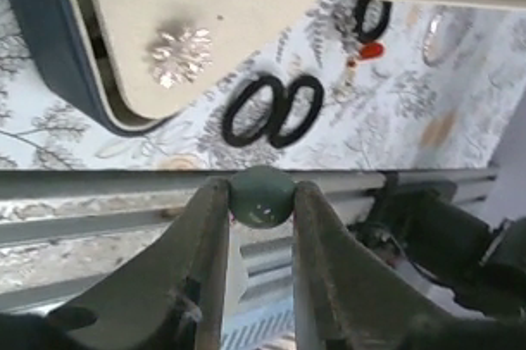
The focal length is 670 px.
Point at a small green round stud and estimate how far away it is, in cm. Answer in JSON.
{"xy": [263, 192], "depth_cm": 13.9}
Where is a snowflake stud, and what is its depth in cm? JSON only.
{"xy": [180, 52], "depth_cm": 20.6}
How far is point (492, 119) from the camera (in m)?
0.721
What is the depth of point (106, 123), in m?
0.200
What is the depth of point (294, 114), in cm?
35.6
